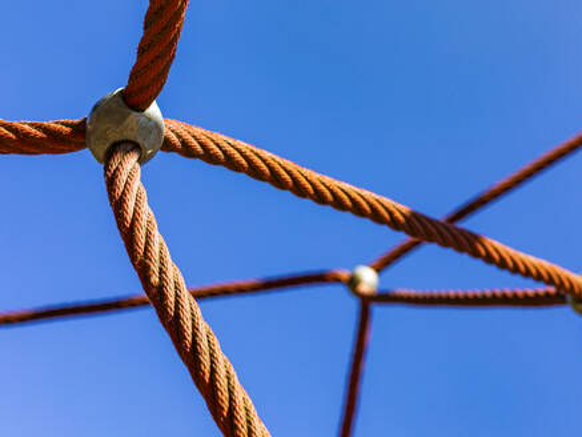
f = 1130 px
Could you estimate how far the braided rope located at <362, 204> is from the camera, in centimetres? 84.4 centimetres
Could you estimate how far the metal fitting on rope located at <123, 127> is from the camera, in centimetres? 70.2 centimetres
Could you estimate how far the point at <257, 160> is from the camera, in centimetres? 77.3 centimetres
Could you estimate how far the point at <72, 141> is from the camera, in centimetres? 71.8 centimetres
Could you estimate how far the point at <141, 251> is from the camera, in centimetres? 65.9 centimetres
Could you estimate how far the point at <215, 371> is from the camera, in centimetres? 62.5 centimetres
